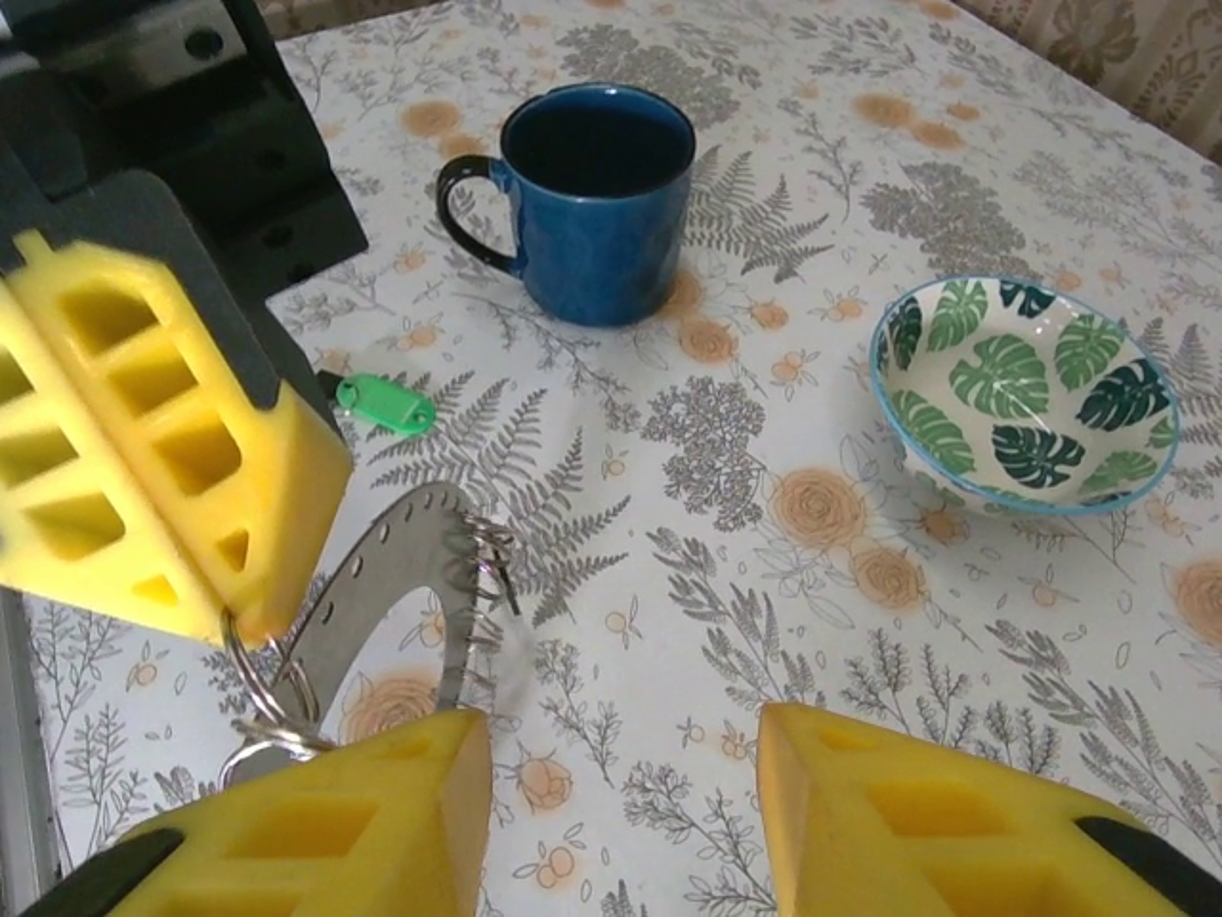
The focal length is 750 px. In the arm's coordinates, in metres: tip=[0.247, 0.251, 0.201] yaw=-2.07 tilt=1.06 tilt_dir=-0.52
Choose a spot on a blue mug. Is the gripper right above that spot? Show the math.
Blue mug: pixel (592, 170)
Spot straight below the gripper: (601, 893)
Gap right in the image ≈ -0.004 m
Gap up in the image ≈ 0.319 m
Image right, in the arm's axes = (cos(yaw), sin(yaw)) = (cos(-2.07), sin(-2.07)) = (-0.479, -0.878)
Image up, in the arm's axes = (-sin(yaw), cos(yaw)) = (0.878, -0.479)
Move = gap right * image right + gap up * image up = -0.004 * (-0.479, -0.878) + 0.319 * (0.878, -0.479) = (0.282, -0.149) m
New position = tip + move = (0.247, 0.251) + (0.282, -0.149) = (0.529, 0.102) m
Length of the move = sqrt(0.282^2 + (-0.149)^2) = 0.319 m
Lined up (within 0.02 m)? 0.319 >= 0.02, so no
